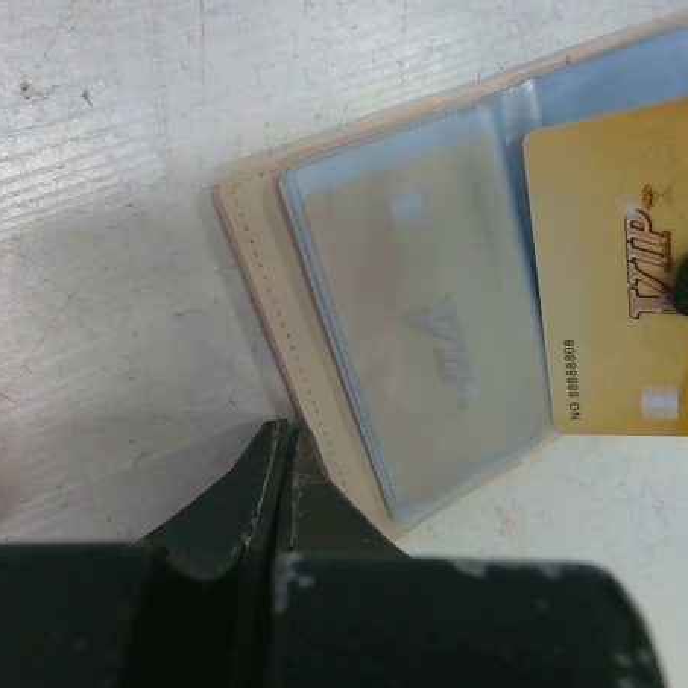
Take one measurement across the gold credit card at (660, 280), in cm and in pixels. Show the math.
Real span ≈ 8.2 cm
Edge pixels: (660, 105), (660, 433)
Apparent span = 433 − 105 = 328 px
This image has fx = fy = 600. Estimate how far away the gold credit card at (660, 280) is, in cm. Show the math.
Distance = focal length × real span / apparent span = 600 × 8.2 / 328 = 15.0 cm
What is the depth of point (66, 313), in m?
0.130
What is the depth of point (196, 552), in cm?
7.4
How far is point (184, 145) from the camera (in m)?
0.131
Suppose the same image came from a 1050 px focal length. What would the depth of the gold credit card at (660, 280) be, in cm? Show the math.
Distance = focal length × real span / apparent span = 1050 × 8.2 / 328 = 26.2 cm
